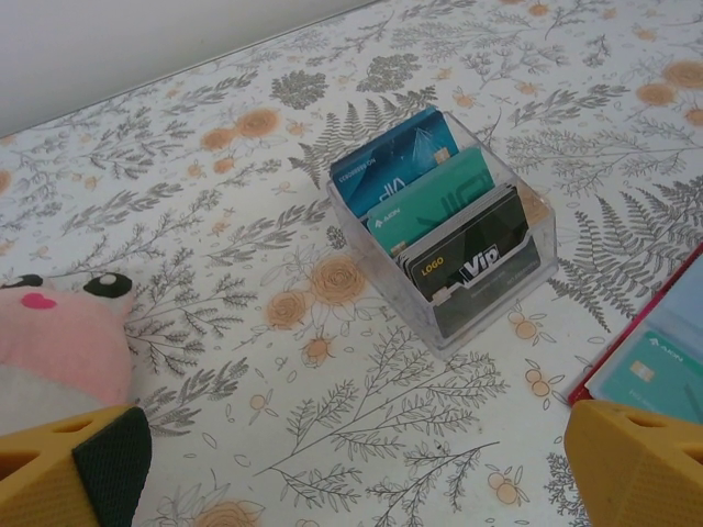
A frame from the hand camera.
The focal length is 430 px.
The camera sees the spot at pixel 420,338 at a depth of 277 mm.
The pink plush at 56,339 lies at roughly 225 mm from the camera.
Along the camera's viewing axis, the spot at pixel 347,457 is 245 mm out.
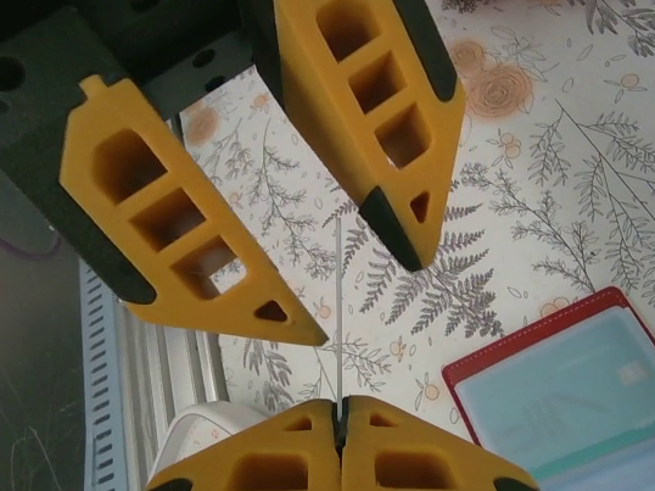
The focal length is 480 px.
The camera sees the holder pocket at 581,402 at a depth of 232 mm.
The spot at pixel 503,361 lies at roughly 256 mm from the camera.
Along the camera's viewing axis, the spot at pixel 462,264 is 293 mm out.
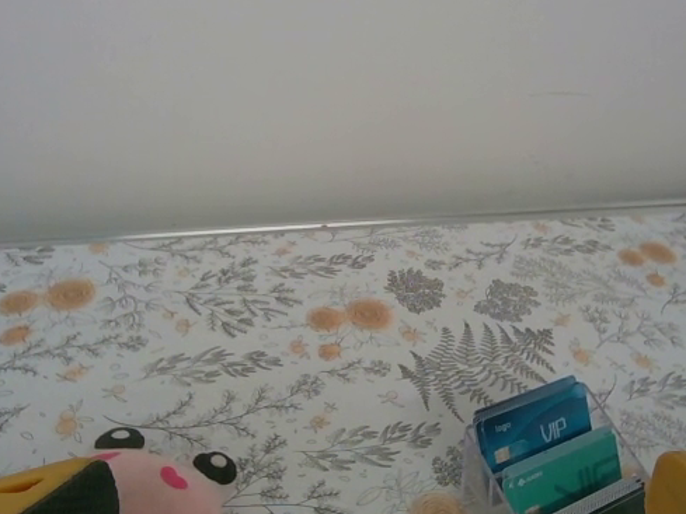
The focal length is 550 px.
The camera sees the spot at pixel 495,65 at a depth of 576 mm.
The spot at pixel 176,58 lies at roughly 512 mm from the camera.
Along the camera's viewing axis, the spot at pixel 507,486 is 319 mm out.
